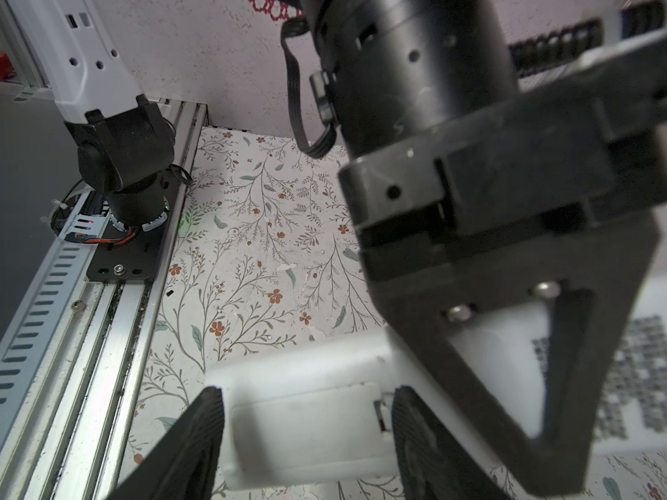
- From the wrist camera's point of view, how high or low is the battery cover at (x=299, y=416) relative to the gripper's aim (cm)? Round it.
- Just 1 cm down.
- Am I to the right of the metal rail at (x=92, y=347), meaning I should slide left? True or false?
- True
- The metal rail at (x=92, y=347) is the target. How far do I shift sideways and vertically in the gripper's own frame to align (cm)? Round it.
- It's 21 cm left and 13 cm down in the gripper's frame.
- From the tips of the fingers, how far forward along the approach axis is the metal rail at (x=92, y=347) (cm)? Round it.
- 15 cm more.
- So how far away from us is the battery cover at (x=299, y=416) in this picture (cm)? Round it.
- It's roughly 10 cm from the lens.
